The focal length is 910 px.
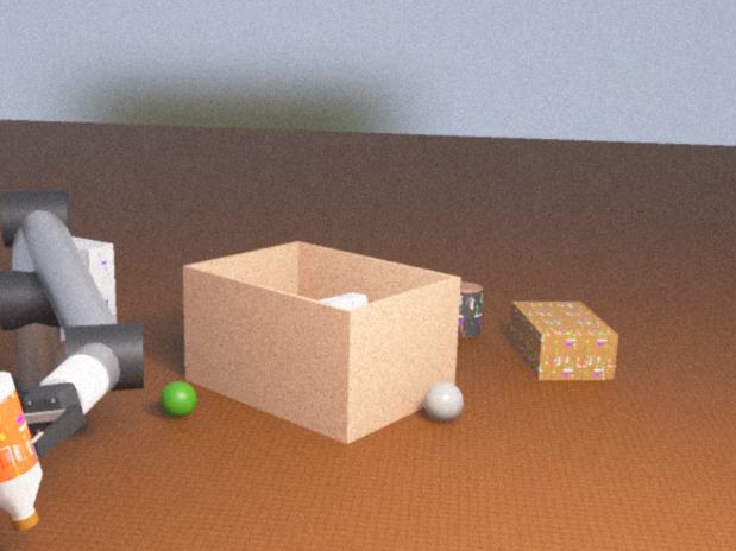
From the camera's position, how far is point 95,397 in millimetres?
1237

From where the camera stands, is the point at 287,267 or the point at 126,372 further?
the point at 287,267

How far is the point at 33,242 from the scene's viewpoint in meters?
1.506

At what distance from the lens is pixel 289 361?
1.506 metres

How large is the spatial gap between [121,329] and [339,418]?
371 mm

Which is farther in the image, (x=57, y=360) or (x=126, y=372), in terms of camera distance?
(x=57, y=360)

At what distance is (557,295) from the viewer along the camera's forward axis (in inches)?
92.62

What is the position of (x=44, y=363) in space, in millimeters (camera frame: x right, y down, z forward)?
(-542, 149, 1516)

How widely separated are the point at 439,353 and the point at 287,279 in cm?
39.4

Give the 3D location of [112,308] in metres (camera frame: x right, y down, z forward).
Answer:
(-0.529, 0.068, 1.877)

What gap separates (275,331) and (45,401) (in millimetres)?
444

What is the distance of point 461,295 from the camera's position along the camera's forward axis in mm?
1958

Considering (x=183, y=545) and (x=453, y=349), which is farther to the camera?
(x=453, y=349)

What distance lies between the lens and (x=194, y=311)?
1645 mm

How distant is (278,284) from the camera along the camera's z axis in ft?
6.011

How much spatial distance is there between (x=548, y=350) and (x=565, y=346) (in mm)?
33

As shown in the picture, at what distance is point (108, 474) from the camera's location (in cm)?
132.5
